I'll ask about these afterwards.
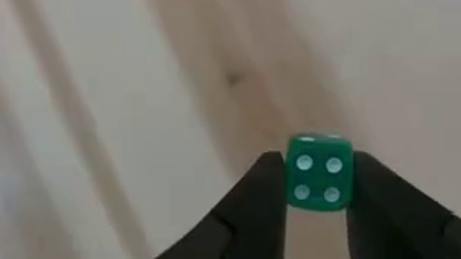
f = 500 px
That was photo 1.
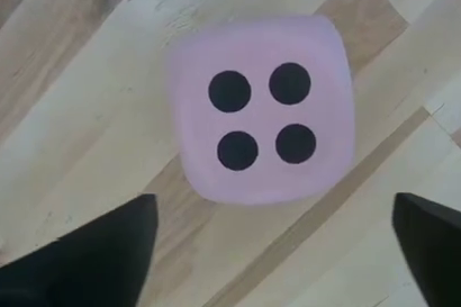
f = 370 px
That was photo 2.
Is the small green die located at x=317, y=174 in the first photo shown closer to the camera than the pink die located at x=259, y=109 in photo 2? Yep.
